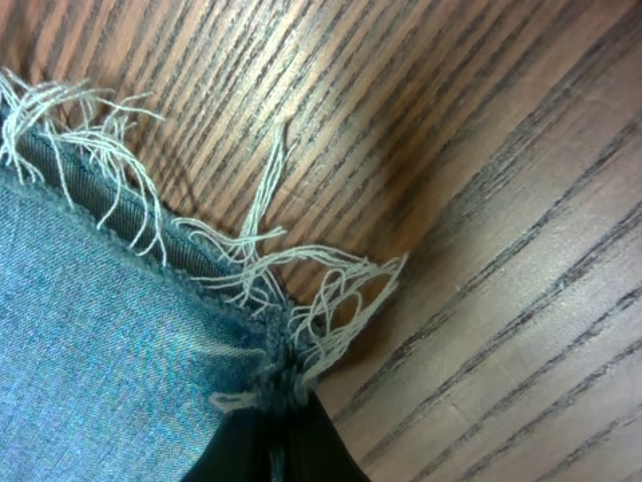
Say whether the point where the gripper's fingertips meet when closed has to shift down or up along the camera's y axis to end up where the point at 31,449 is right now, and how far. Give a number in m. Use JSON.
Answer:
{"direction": "down", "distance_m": 0.022}

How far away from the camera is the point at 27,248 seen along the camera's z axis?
0.290 ft

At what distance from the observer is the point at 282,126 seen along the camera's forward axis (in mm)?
76

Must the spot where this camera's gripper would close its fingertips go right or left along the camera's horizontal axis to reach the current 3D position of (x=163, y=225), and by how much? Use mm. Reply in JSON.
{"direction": "left", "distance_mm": 21}

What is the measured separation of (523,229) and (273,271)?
4.5 centimetres

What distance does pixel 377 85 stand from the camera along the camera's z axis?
0.073 m

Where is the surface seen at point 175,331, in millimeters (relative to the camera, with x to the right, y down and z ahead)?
(-31, 19, 90)

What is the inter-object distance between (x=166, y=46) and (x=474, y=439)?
0.098 meters

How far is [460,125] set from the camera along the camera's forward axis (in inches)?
2.89

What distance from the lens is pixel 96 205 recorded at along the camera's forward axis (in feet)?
0.277

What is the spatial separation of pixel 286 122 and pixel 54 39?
1.83 inches

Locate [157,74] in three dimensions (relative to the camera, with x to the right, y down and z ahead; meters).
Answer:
(-0.030, -0.030, 0.076)

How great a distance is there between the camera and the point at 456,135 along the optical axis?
74mm

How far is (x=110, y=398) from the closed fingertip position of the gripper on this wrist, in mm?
41

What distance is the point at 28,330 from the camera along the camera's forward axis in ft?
0.316

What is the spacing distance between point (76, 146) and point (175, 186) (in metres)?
0.022

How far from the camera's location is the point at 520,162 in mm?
75

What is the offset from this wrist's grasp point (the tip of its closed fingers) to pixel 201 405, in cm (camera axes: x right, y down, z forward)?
(-1.7, 0.2, 0.0)

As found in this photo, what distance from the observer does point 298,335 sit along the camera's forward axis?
0.087 meters

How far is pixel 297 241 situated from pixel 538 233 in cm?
4.2

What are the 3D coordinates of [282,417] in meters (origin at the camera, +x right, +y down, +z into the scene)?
(-0.007, 0.030, 0.075)

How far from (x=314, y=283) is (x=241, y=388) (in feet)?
0.096
